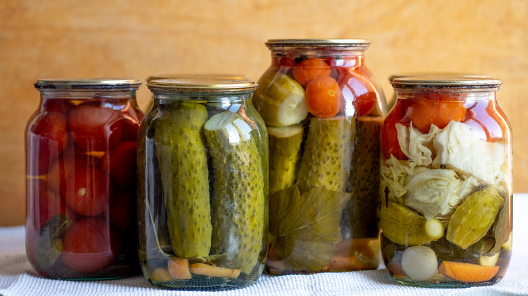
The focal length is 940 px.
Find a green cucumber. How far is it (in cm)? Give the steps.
Position in the image: (236, 191)
Endpoints: (228, 111), (243, 271)
Span in the image = sqrt((243 - 228)**2 + (271 - 111)**2) = 161 px
Real span ~ 13.0 cm
Distance from the camera = focal length * real span / span in the image = 940 * 13.0 / 161 = 75.9 cm
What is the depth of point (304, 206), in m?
0.817
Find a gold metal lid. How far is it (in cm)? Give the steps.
Position in the image: (202, 85)
Endpoints: (147, 85), (256, 85)
Span in the image = 256 - 147 = 109 px
Real span ~ 8.8 cm
Distance from the camera = focal length * real span / span in the image = 940 * 8.8 / 109 = 75.9 cm
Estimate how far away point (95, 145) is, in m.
0.798
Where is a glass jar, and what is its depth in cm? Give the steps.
Position in the image: (322, 157)
Endpoints: (318, 39), (324, 270)
Span in the image = sqrt((324 - 318)**2 + (270 - 39)**2) = 231 px
Real span ~ 20.2 cm
Distance from the camera = focal length * real span / span in the image = 940 * 20.2 / 231 = 82.2 cm
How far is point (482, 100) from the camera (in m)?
0.774
